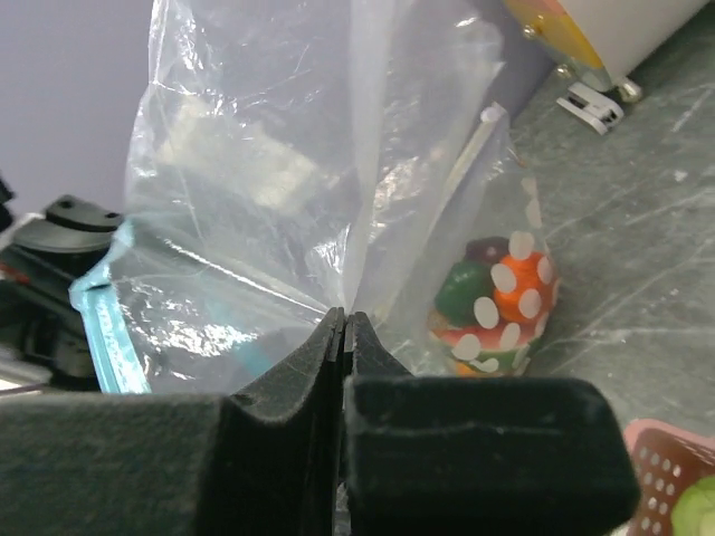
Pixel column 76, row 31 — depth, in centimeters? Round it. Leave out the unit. 52
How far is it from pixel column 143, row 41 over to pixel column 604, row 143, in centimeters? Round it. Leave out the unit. 59
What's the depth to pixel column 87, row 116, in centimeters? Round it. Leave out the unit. 56
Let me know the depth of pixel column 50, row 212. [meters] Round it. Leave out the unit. 0.28
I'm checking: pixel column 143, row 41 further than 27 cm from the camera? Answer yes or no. Yes.
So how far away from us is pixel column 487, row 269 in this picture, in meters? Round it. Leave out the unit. 0.42
